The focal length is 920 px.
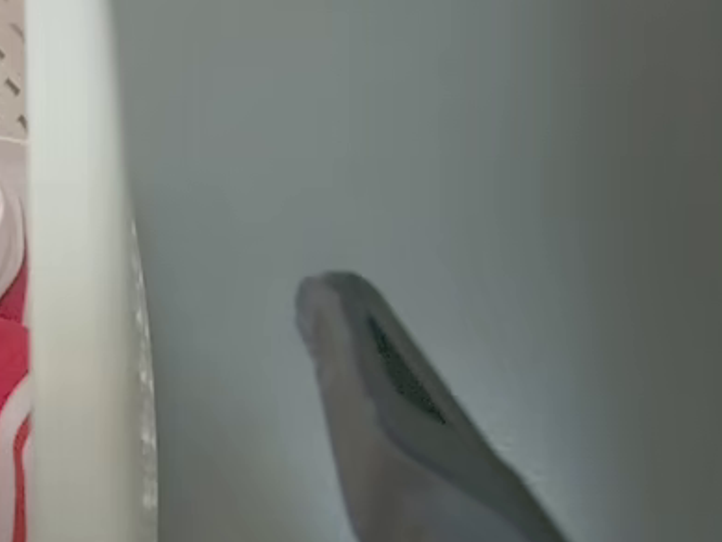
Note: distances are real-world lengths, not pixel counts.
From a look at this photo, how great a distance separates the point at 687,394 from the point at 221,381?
4.37 inches

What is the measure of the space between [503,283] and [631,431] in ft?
0.15

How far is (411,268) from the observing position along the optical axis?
0.26m

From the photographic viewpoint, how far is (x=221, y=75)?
0.26 m

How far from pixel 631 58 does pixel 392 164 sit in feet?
0.22

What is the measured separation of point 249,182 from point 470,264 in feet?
0.20

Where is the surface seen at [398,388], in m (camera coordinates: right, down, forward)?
(0.003, 0.012, 0.096)

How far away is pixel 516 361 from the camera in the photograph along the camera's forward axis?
253 millimetres

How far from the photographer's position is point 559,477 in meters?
0.25

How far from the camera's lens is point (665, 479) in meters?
0.25

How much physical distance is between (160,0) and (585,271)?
5.44 inches

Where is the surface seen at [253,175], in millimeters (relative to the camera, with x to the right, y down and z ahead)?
(-29, -27, 259)

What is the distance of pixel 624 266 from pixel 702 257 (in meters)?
0.02

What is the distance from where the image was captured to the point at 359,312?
0.10 meters

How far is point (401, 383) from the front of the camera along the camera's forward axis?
9.7 centimetres

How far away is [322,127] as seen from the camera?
0.862 feet

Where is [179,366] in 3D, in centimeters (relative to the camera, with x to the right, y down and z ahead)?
(-4.8, 2.6, 24.6)

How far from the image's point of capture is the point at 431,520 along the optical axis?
0.08m
